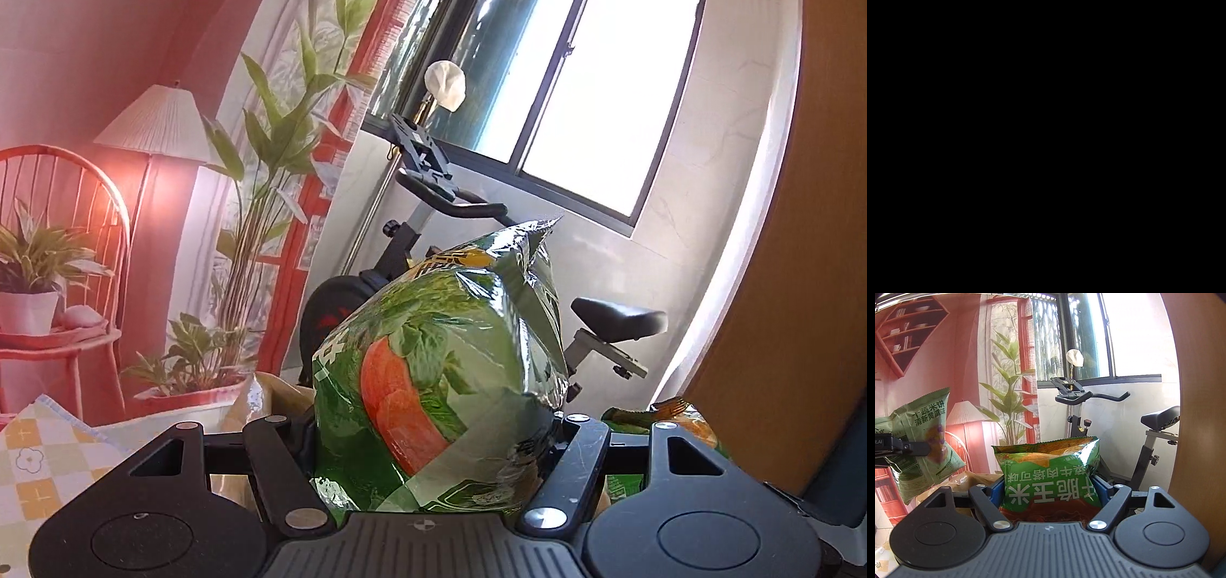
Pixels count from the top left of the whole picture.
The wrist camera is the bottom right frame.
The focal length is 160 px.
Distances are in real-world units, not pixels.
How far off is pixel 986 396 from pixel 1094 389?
0.87 m

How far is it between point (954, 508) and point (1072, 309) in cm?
208.3

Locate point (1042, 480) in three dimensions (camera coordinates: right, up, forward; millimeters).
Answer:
(-4, -28, 108)

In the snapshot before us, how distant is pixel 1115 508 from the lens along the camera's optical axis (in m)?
0.07

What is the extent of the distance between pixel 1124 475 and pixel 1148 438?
0.56m

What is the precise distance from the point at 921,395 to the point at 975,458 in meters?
0.50

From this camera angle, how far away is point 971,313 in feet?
2.27

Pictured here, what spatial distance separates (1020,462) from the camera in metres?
0.12

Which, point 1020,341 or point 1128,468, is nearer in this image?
point 1020,341

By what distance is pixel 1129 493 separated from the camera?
0.08 metres

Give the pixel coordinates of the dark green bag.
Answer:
(1051, 479)

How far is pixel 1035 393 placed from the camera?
1045 millimetres

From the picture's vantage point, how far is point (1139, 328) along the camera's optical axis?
0.90 metres

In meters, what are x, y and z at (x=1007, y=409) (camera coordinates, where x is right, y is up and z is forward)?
(-0.254, 0.173, 0.964)

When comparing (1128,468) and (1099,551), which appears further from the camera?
(1128,468)

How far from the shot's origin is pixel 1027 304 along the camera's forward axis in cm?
87.4

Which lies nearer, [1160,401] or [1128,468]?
[1160,401]

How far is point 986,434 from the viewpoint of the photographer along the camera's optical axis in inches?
36.17
